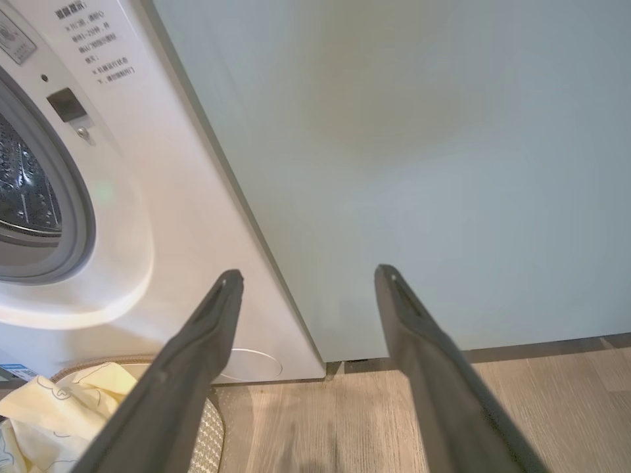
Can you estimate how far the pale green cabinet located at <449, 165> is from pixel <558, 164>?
3.3 inches.
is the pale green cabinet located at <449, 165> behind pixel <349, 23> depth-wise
Yes.
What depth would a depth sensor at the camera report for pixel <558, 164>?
9.5 inches.
